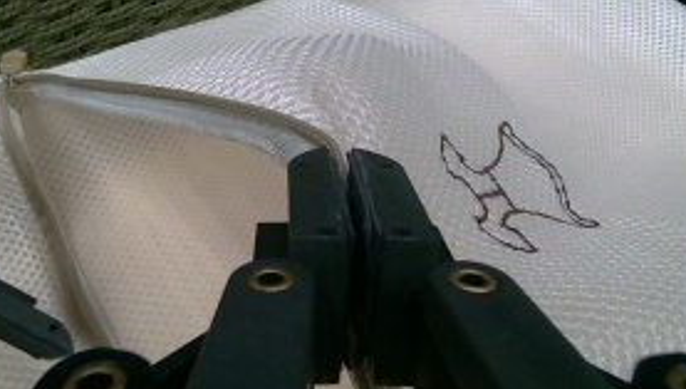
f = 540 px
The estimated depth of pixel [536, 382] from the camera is 2.3 inches.
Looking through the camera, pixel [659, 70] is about 13.0 inches away.
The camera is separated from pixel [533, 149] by 11.4 inches.
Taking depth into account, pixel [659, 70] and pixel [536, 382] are 13.1 inches apart.
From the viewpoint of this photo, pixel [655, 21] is 13.6 inches away.
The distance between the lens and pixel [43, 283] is 8.2 inches.
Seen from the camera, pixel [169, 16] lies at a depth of 11.3 inches.
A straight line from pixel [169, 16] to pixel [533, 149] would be 8.2 inches long.
